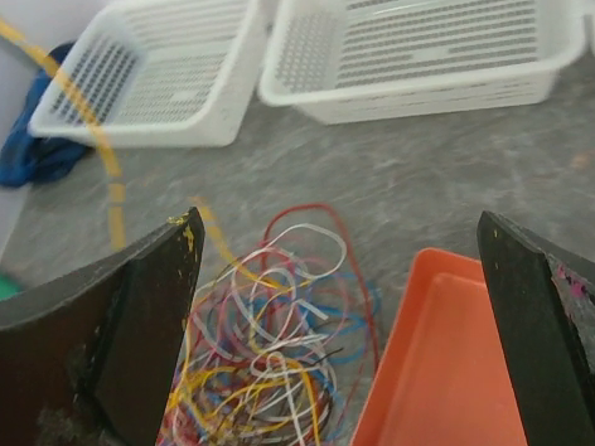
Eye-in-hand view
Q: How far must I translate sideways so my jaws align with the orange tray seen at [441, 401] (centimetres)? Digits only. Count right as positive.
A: 8.6
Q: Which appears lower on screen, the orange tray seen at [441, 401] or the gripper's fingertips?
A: The orange tray seen at [441, 401].
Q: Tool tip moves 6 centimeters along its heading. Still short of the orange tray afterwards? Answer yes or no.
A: No.
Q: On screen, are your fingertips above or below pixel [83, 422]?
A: Above.
